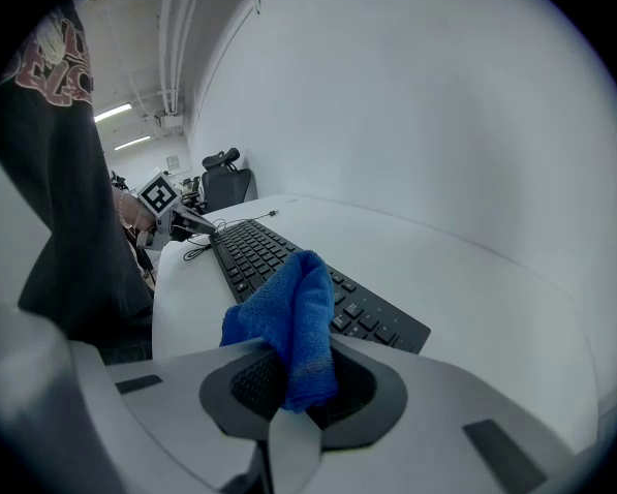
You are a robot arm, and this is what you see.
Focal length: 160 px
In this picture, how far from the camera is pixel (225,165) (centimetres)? It's about 109.6 cm away.
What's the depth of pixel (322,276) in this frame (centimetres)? The depth is 10.8 cm.
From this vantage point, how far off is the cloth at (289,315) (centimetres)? Close to 9.2 cm.
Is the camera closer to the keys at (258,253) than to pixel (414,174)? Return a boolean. true
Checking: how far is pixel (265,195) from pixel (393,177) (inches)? 33.9 in
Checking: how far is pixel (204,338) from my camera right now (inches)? 6.2 in from the camera.
